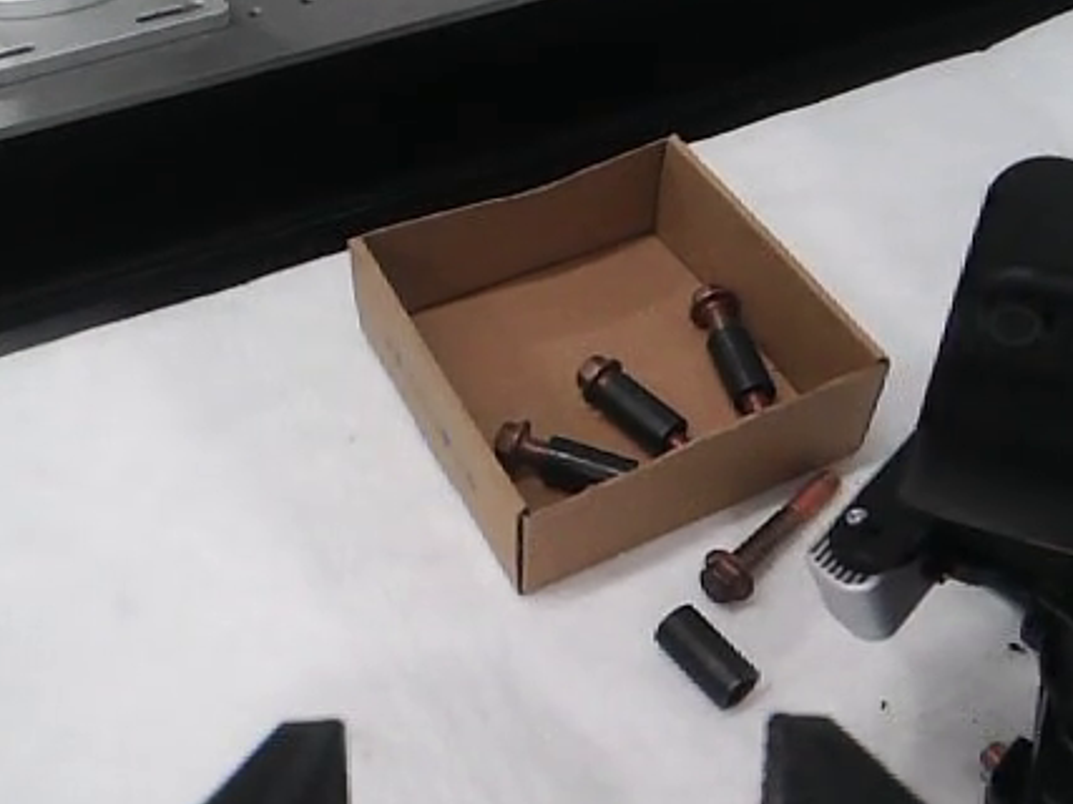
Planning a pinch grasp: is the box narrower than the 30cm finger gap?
Yes
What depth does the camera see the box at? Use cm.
43.7
